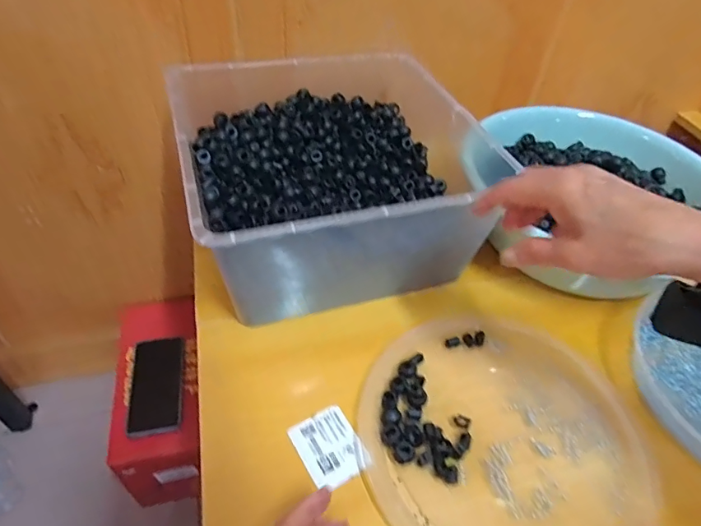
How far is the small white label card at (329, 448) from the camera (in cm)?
38.4
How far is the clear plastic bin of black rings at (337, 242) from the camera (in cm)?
52.7
